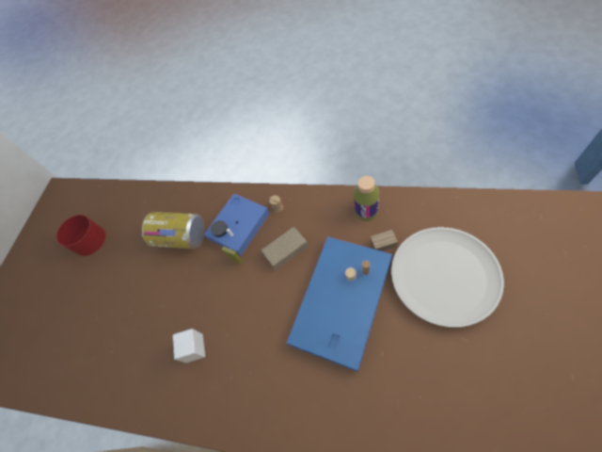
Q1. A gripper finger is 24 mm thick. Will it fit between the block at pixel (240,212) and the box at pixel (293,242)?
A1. yes

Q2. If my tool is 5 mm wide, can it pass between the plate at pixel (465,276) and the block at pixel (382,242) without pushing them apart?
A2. yes

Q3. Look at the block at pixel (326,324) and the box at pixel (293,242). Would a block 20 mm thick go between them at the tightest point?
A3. yes

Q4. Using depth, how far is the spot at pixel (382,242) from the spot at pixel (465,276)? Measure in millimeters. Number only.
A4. 159

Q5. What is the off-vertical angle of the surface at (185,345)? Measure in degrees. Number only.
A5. 90

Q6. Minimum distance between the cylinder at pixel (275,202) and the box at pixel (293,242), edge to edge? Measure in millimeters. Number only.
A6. 66

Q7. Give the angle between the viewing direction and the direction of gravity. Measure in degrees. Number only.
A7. 30

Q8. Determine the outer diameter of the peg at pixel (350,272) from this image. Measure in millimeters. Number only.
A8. 19

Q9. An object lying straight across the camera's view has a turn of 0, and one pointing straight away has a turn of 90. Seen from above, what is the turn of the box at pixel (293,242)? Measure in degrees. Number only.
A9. 36

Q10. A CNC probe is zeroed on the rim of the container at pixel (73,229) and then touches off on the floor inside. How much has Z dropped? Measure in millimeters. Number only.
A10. 48

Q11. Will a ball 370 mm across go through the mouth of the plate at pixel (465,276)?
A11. no

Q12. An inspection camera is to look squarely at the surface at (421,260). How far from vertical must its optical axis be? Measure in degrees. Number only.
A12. 0

